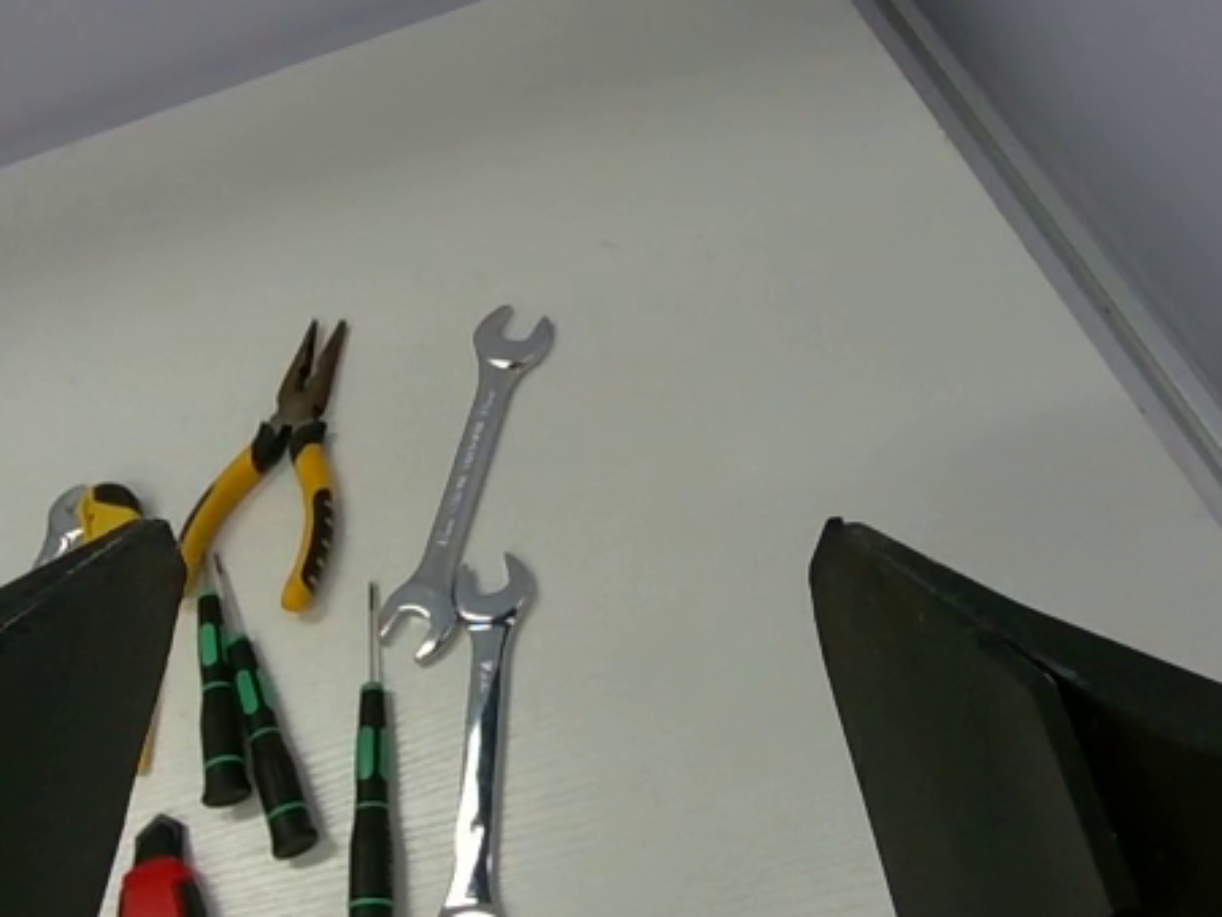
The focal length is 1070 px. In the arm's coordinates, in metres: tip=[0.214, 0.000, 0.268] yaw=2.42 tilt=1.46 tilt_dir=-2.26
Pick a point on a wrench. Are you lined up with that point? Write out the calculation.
Wrench: at (423, 596)
Where the gripper would land if it went straight down: (687, 890)
Error right in the image ≈ -0.100 m
Error up in the image ≈ 0.118 m
Image right, in the arm's axes = (cos(yaw), sin(yaw)) = (cos(2.42), sin(2.42)) = (-0.751, 0.661)
Image up, in the arm's axes = (-sin(yaw), cos(yaw)) = (-0.661, -0.751)
Move = error right × image right + error up × image up = -0.100 × (-0.751, 0.661) + 0.118 × (-0.661, -0.751) = (-0.003, -0.155) m
Goal = tip + move = (0.214, 0.000) + (-0.003, -0.155) = (0.211, -0.155) m
Length of the move = √((-0.003)² + (-0.155)²) = 0.155 m
Lined up (within 0.02 m)? 0.155 ≥ 0.02, so no
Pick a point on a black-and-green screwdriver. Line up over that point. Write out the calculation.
Black-and-green screwdriver: at (374, 848)
Where the gripper would land if it went straight down: (687, 890)
Error right in the image ≈ -0.111 m
Error up in the image ≈ 0.017 m
Image right, in the arm's axes = (cos(yaw), sin(yaw)) = (cos(2.42), sin(2.42)) = (-0.751, 0.661)
Image up, in the arm's axes = (-sin(yaw), cos(yaw)) = (-0.661, -0.751)
Move = error right × image right + error up × image up = -0.111 × (-0.751, 0.661) + 0.017 × (-0.661, -0.751) = (0.072, -0.086) m
Goal = tip + move = (0.214, 0.000) + (0.072, -0.086) = (0.286, -0.086) m
Length of the move = √(0.072² + (-0.086)²) = 0.112 m
Lined up before moving (within 0.02 m)? 0.112 ≥ 0.02, so no
